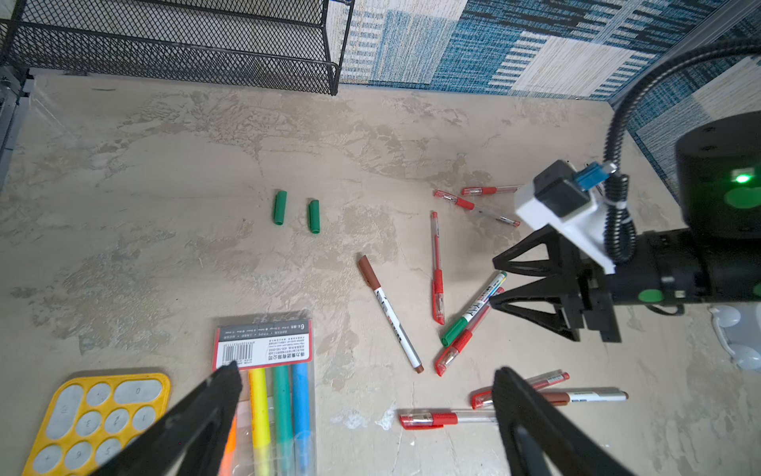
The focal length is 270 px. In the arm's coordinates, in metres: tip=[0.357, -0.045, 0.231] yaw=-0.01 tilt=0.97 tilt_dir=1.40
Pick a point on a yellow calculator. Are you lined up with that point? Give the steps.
Yellow calculator: at (101, 410)
Where the gripper would land if lowered vertically: (319, 381)
Offset right in the image ≈ -0.179 m
Offset up in the image ≈ -0.021 m
Image right, in the arm's axes = (cos(yaw), sin(yaw)) = (cos(-0.01), sin(-0.01)) = (1.000, -0.010)
Image up, in the arm's axes = (-sin(yaw), cos(yaw)) = (0.010, 1.000)
Move = offset right * image right + offset up * image up = -0.179 * (1.000, -0.010) + (-0.021) * (0.010, 1.000) = (-0.179, -0.019) m
Goal = tip + move = (0.357, -0.045) + (-0.179, -0.019) = (0.178, -0.064) m
Length of the move = sqrt((-0.179)^2 + (-0.019)^2) = 0.180 m
Lined up (within 0.02 m)? 0.180 >= 0.02, so no
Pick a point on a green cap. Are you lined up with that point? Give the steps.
Green cap: at (313, 204)
Where the gripper would land if lowered vertically: (319, 381)
Offset right in the image ≈ -0.026 m
Offset up in the image ≈ 0.192 m
Image right, in the arm's axes = (cos(yaw), sin(yaw)) = (cos(-0.01), sin(-0.01)) = (1.000, -0.010)
Image up, in the arm's axes = (-sin(yaw), cos(yaw)) = (0.010, 1.000)
Move = offset right * image right + offset up * image up = -0.026 * (1.000, -0.010) + 0.192 * (0.010, 1.000) = (-0.024, 0.192) m
Goal = tip + move = (0.357, -0.045) + (-0.024, 0.192) = (0.333, 0.147) m
Length of the move = sqrt((-0.024)^2 + 0.192^2) = 0.193 m
Lined up (within 0.02 m)? 0.193 >= 0.02, so no
